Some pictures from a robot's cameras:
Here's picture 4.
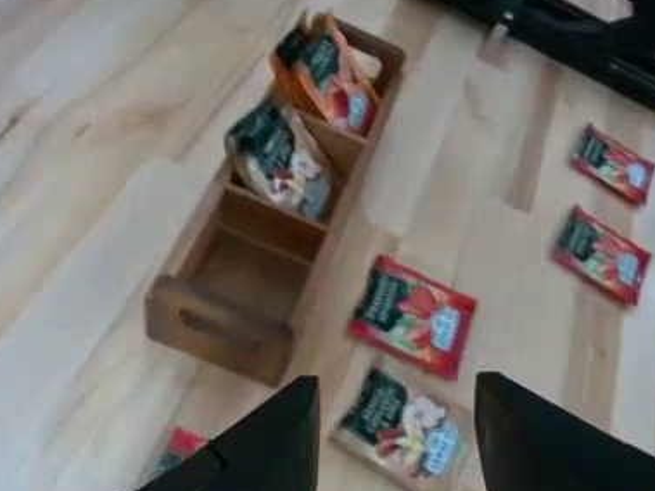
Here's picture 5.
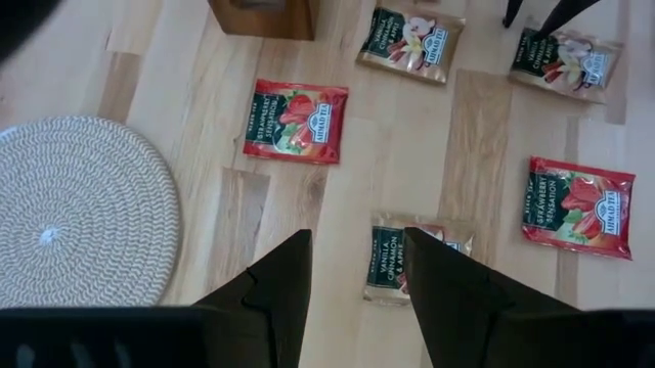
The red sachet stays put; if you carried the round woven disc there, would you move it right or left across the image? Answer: Right.
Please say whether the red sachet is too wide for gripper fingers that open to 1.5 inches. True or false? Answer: True.
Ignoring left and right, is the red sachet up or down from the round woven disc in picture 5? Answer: Up.
